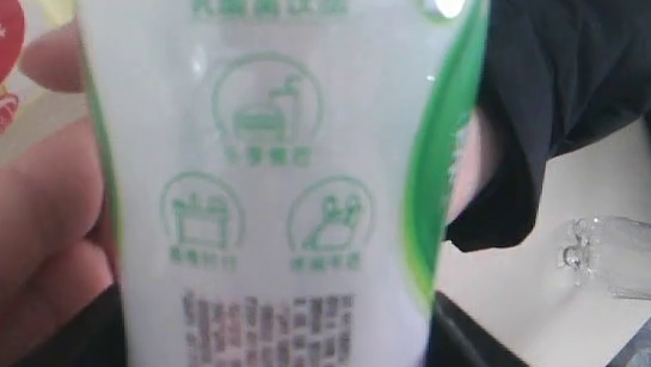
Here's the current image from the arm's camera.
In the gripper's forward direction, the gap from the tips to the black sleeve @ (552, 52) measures 12.5 cm.
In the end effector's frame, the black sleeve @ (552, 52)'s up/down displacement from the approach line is 3.7 cm up.
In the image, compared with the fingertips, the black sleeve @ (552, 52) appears higher.
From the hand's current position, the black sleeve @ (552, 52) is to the right.
